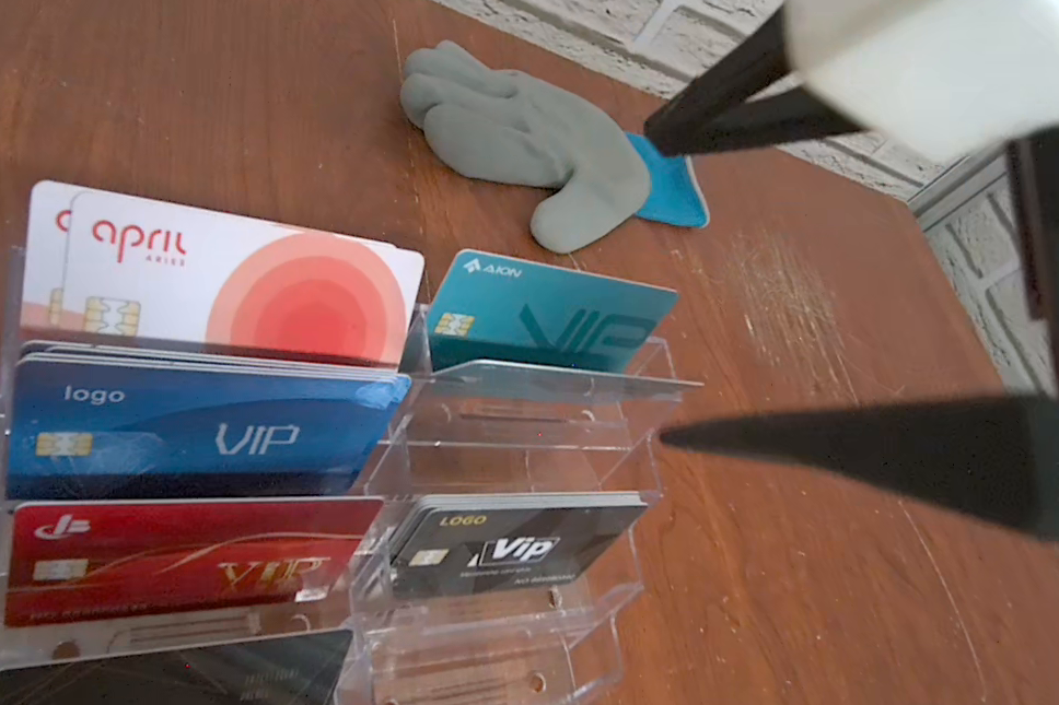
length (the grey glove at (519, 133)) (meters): 0.152
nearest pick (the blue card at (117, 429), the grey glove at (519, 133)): blue card
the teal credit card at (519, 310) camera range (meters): 0.230
